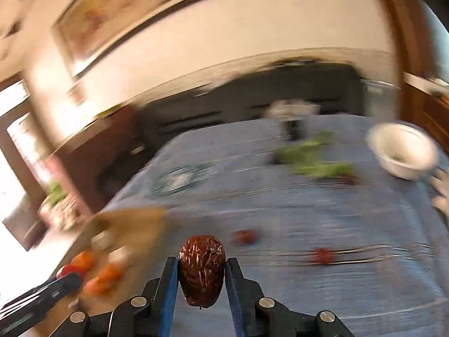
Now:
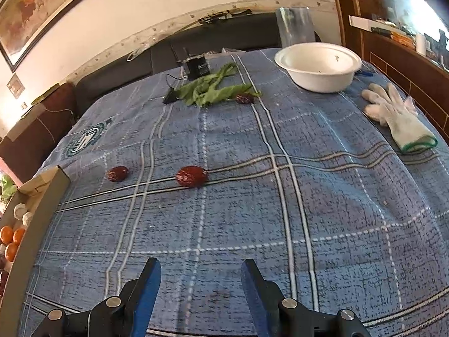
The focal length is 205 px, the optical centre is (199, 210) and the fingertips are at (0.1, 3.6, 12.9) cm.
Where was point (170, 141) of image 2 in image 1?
[291, 213]
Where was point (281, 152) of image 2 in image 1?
[386, 243]
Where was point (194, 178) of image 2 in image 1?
[325, 259]
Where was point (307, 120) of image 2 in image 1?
[399, 212]
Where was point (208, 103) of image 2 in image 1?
[316, 177]
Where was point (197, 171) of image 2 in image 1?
[328, 252]
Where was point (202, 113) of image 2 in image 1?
[314, 187]
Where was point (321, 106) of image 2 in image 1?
[405, 197]
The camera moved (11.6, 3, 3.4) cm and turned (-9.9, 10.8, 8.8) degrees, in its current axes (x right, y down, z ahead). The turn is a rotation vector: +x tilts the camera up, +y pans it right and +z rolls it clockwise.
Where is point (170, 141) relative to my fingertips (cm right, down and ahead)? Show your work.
Match in image 1: (291, 213)
Lens distortion: too large to triangulate
Depth by eye ≈ 24.0 cm
Right of the camera ≈ -3.6 cm
Down from the camera ≈ -8.5 cm
Offset = (right, down, depth) - fingertips = (-3.6, -8.5, 24.0) - (0.1, 3.6, 12.9) = (-3.7, -12.1, 11.1) cm
Between the fingers? no
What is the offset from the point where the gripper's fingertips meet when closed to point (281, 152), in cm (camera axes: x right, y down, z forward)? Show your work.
Match in image 1: (386, 243)
Lens distortion: too large to triangulate
Depth by eye ≈ 18.2 cm
Right of the camera ≈ 8.0 cm
Down from the camera ≈ -5.6 cm
Offset = (right, down, depth) - fingertips = (8.0, -5.6, 18.2) - (0.1, 3.6, 12.9) = (7.9, -9.2, 5.3) cm
Between the fingers? no
